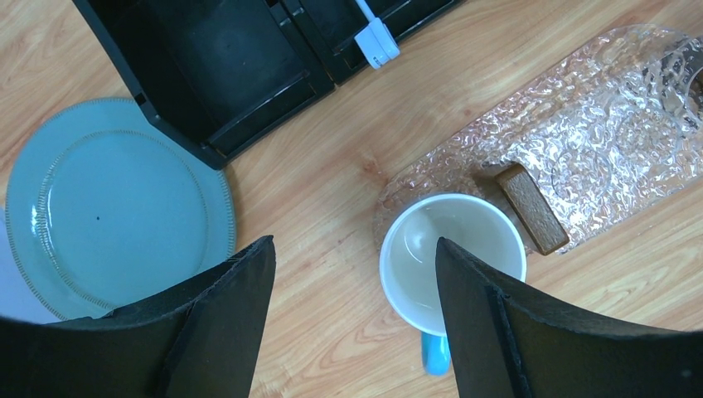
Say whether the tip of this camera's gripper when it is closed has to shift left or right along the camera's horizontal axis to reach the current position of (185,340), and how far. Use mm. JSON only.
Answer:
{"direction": "left", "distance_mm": 33}

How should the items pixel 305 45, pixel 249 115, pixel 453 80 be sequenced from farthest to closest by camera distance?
pixel 453 80
pixel 249 115
pixel 305 45

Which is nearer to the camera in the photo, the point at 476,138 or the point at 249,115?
the point at 249,115

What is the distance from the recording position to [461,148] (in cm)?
29.9

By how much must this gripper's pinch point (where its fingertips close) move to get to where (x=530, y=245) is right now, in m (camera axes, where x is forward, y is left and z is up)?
(0.081, -0.113, -0.010)

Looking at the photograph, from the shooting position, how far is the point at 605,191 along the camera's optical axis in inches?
11.33

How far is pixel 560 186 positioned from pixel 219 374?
290mm

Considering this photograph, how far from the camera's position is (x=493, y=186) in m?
0.23

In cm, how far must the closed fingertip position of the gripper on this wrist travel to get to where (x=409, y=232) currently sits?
15.4

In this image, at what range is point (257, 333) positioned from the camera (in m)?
0.12

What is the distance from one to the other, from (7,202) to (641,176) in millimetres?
557

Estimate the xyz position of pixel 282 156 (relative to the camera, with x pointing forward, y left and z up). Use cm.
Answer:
(31.7, 6.7, 4.1)

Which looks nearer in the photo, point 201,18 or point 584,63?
point 584,63

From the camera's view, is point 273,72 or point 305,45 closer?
point 305,45

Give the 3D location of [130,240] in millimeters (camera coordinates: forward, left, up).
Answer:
(334, 214, -36)

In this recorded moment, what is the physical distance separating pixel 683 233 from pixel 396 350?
0.838 ft

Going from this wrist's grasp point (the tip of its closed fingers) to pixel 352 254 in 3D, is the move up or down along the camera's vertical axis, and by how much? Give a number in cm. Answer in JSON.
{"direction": "down", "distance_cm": 2.8}

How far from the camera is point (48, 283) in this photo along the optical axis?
0.34m

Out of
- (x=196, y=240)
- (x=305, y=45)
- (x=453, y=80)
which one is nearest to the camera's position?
(x=305, y=45)

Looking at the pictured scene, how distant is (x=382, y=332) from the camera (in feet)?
1.06

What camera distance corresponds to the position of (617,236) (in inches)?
11.53

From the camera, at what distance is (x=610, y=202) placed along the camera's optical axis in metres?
0.29

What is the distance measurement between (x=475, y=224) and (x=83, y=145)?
0.35 meters

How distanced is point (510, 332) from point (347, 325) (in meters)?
0.26

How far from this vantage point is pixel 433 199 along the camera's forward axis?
0.20m

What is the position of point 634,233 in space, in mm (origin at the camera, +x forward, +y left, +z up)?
(291, -227, -25)

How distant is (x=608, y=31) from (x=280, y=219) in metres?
0.31
